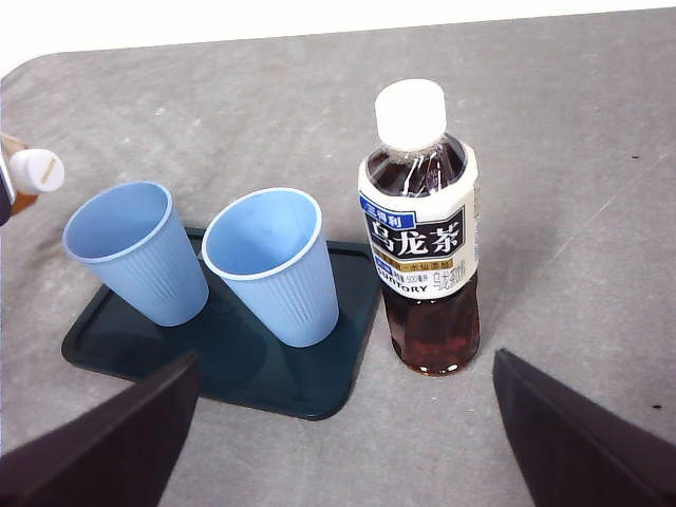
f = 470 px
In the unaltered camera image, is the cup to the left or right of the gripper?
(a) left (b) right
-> (a)
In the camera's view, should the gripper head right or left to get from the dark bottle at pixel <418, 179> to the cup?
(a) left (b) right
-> (a)
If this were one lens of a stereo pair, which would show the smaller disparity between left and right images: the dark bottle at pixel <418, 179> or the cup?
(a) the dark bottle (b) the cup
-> (b)
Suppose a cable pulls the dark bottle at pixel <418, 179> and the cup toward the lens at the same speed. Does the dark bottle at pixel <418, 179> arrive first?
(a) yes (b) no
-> (a)
